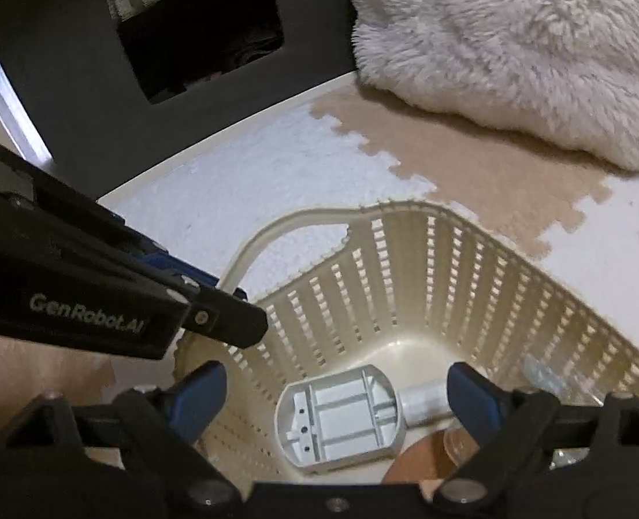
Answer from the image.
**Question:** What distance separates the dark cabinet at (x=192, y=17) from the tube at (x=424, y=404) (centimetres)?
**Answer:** approximately 40.2 cm

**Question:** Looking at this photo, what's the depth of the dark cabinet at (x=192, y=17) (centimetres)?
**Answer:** approximately 37.1 cm

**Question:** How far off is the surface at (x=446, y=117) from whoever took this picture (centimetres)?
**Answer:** approximately 39.7 cm

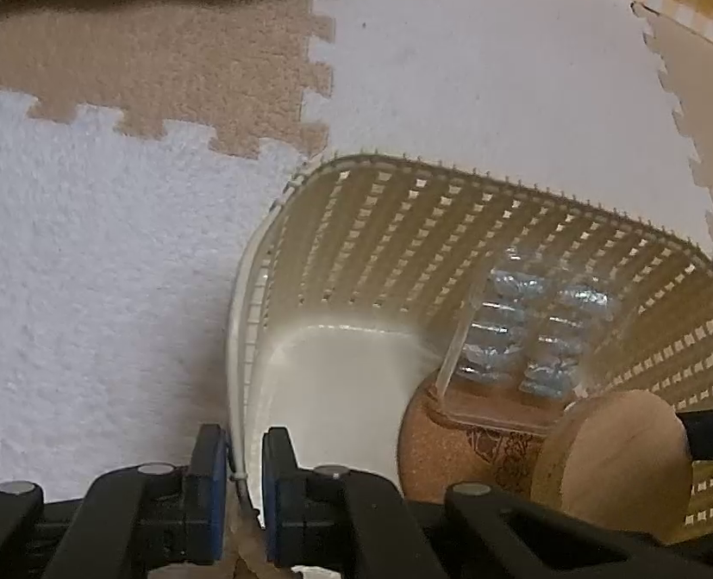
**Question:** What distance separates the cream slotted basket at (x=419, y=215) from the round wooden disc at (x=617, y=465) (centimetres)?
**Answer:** approximately 11.3 cm

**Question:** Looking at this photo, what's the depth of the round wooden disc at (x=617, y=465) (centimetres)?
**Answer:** approximately 20.5 cm

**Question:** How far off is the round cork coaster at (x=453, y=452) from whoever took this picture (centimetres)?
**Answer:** approximately 25.8 cm

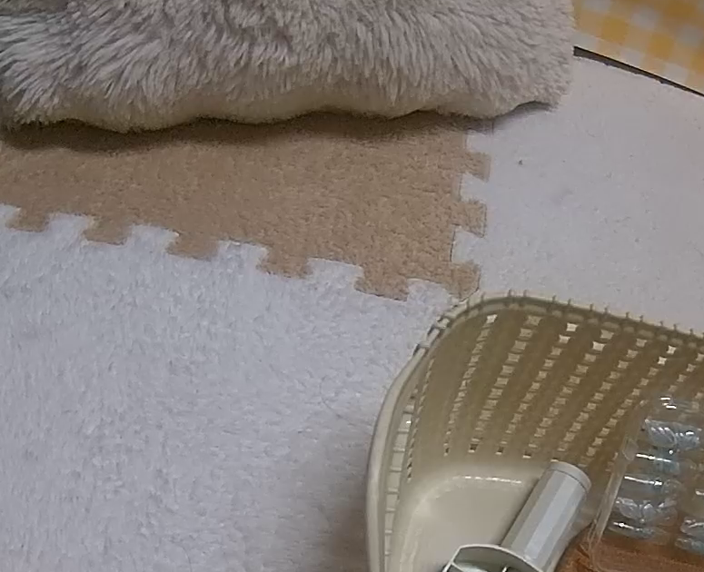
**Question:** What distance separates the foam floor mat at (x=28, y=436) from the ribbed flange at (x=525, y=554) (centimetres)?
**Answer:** approximately 20.4 cm

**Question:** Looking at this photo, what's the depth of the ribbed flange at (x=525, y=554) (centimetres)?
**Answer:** approximately 22.4 cm

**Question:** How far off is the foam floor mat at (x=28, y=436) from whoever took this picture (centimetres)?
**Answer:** approximately 25.5 cm

